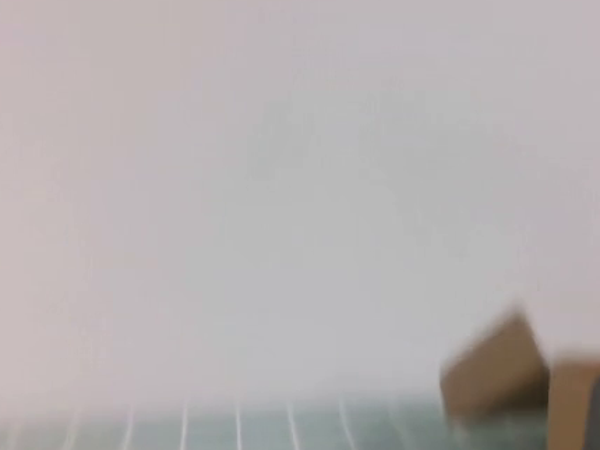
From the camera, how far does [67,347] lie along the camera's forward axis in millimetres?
738

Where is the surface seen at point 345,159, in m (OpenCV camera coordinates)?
(0.038, -0.056, 0.713)

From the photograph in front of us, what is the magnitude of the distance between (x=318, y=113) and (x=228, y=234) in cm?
12.9

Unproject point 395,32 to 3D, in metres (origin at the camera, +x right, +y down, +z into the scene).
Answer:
(0.077, -0.156, 0.687)

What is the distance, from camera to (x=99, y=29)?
67.1cm

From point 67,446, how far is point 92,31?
0.332 metres

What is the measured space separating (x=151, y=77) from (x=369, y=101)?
177mm

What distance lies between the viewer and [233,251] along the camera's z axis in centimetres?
72.8

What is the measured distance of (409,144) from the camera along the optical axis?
71.4cm

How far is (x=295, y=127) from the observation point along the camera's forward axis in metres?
0.702

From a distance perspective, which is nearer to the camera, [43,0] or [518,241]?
[43,0]

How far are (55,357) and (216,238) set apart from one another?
0.176 meters

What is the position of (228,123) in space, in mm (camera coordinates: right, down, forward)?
(-59, -83, 696)

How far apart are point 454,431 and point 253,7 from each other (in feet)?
1.243

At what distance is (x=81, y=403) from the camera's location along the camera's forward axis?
2.464 feet

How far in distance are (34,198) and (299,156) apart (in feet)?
0.720

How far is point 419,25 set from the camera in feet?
2.254

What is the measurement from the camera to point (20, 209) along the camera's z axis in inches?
27.73

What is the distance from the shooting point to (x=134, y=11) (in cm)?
66.8
